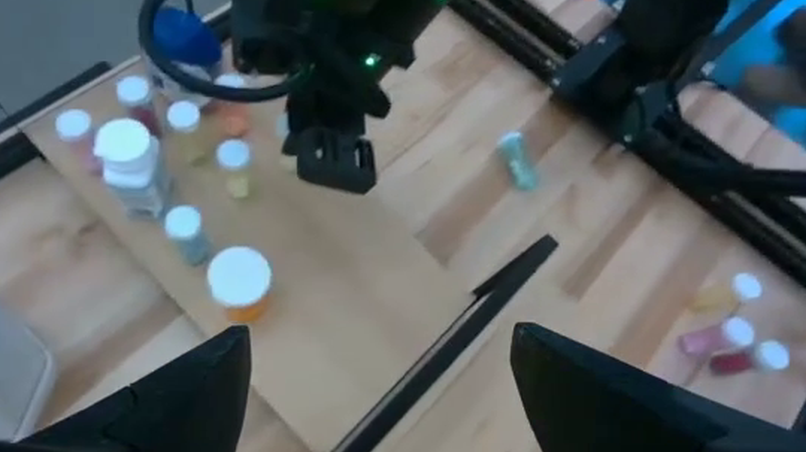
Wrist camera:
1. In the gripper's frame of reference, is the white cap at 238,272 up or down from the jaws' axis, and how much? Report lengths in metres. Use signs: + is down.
0.071
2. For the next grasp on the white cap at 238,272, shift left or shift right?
left
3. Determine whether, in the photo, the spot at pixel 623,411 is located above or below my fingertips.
below
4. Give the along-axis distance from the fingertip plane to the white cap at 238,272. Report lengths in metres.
0.231
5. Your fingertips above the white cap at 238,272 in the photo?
no
